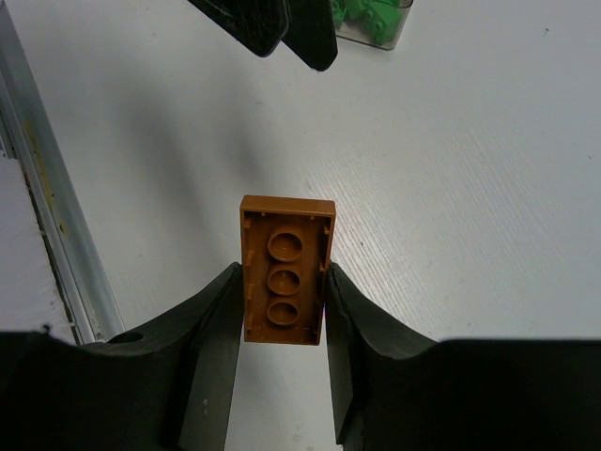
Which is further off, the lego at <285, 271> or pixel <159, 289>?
pixel <159, 289>

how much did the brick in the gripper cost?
Can't tell from the photo.

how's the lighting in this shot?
Rather dim, with soft shadows.

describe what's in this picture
Black gripper fingers hold an orange-brown toy brick with its hollow underside showing, above a pale grey surface, with another dark part and a clear container of green pieces at the top.

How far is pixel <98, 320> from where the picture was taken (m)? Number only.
0.333

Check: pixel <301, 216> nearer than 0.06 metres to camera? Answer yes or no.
no

